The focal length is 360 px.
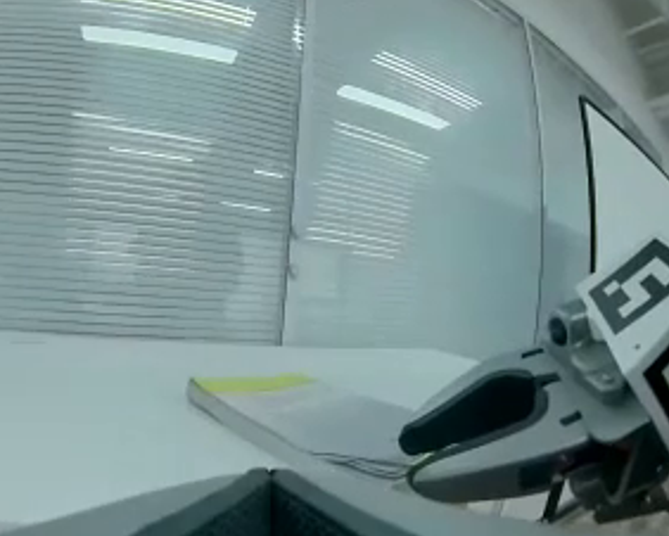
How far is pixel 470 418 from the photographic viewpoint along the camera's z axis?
0.234 metres

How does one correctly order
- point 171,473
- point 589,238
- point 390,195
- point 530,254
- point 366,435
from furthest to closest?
point 589,238
point 530,254
point 390,195
point 366,435
point 171,473

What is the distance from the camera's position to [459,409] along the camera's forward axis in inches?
9.19

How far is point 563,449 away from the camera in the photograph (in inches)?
6.21

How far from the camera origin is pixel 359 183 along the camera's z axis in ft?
3.168

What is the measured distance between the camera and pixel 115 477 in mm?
185

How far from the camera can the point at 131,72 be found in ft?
2.243

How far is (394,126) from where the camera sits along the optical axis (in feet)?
3.397

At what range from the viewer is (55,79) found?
597 millimetres

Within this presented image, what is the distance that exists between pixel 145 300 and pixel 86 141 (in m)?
0.378

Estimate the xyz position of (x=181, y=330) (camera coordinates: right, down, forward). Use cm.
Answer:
(-33.6, 13.9, 73.3)

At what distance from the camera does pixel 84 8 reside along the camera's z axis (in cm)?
62.2

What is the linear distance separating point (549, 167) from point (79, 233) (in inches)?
66.37

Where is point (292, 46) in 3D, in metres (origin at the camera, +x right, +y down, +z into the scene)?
(-0.092, -0.598, 0.883)

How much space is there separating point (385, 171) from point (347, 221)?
0.647ft

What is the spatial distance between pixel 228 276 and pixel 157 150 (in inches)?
12.97

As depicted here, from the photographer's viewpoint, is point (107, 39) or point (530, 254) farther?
point (530, 254)

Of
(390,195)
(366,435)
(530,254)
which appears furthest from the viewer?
(530,254)

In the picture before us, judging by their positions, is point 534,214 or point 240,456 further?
point 534,214

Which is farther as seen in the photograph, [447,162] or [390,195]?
[447,162]

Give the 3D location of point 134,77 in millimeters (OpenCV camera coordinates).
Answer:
(-439, -450, 686)

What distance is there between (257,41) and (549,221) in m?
1.275

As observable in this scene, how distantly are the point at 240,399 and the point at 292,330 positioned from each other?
1.681 feet
